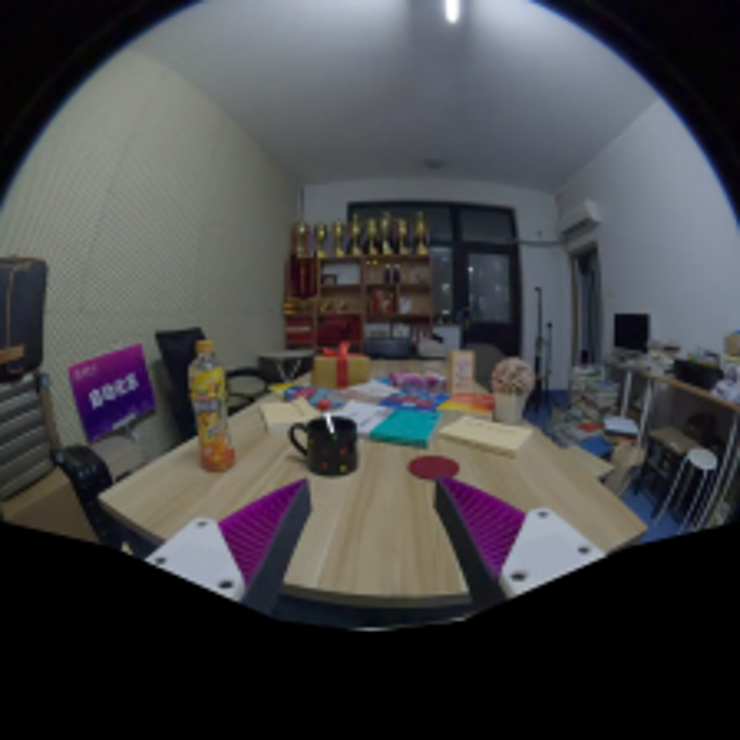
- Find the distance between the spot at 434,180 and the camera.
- about 3.09 meters
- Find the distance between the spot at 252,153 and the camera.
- about 2.10 meters
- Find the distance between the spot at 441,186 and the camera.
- about 3.10 meters
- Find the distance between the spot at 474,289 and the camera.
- about 3.27 meters
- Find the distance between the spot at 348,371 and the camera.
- about 1.02 meters
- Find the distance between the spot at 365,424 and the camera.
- about 0.65 meters
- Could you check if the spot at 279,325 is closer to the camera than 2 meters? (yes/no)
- no
